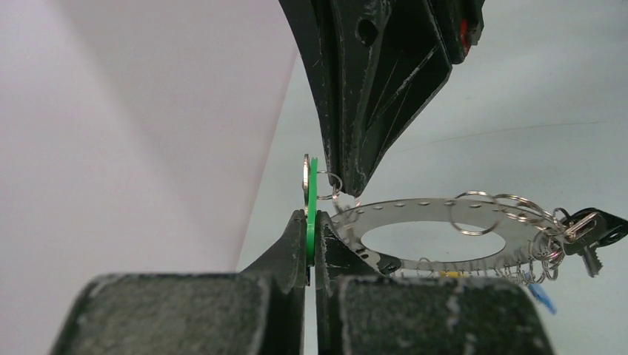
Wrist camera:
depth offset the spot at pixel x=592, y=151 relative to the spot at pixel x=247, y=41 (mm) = -416
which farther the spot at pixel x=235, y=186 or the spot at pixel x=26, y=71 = spot at pixel x=235, y=186
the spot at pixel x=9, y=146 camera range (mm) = 470
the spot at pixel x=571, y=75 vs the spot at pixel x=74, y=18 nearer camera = spot at pixel x=571, y=75
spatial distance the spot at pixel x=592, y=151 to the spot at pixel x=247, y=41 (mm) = 671
